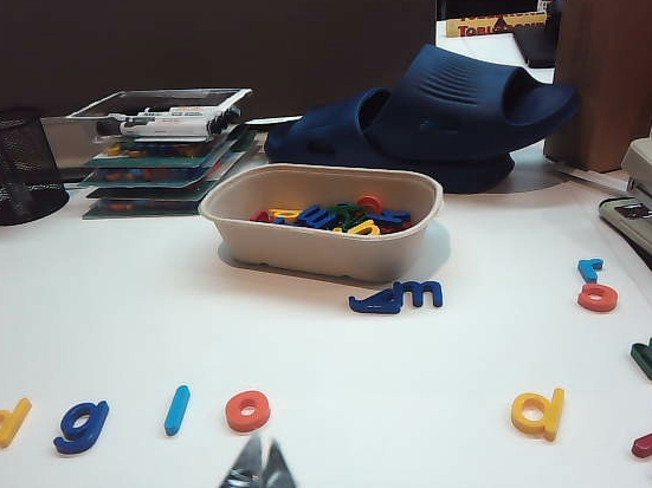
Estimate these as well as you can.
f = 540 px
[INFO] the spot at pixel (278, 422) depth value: 29.3 centimeters.
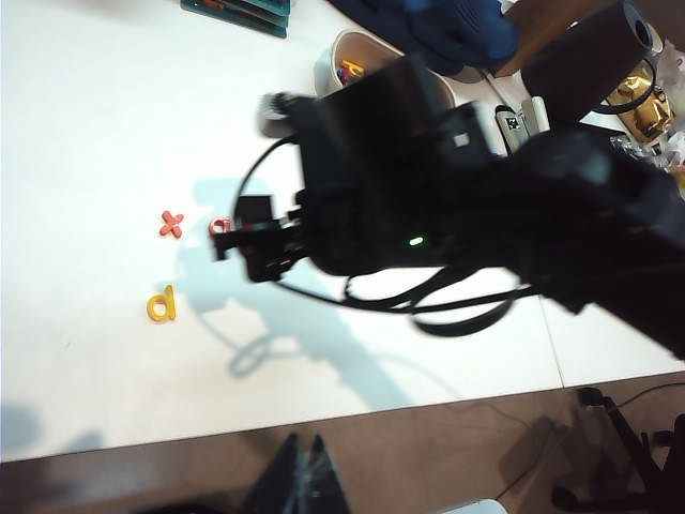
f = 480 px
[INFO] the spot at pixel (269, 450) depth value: 115.3 centimeters.
